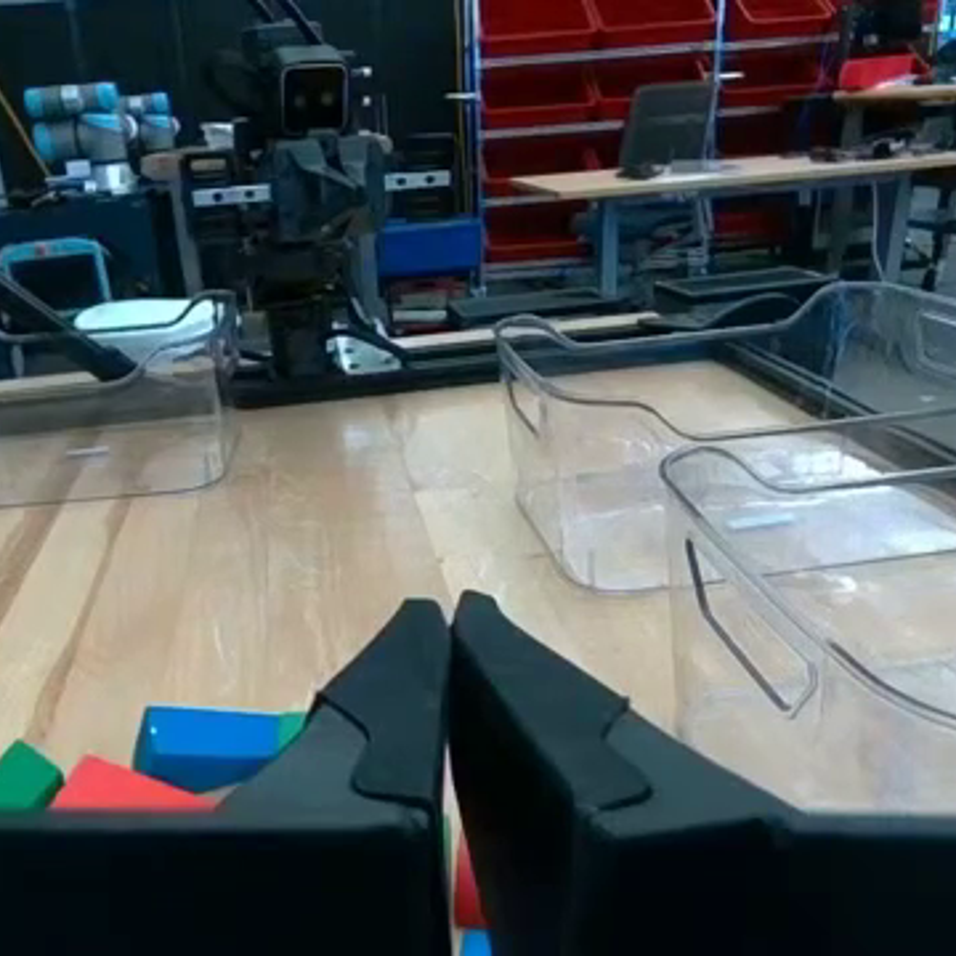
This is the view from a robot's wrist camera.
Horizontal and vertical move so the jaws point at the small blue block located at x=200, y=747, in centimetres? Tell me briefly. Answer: Slide 7.4cm to the left and 15.2cm down.
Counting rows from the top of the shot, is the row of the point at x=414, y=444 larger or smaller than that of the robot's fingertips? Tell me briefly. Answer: The row number is smaller for the point at x=414, y=444.
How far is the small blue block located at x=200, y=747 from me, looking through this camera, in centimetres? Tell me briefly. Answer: Roughly 32.5cm.
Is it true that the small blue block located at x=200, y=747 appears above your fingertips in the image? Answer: No.
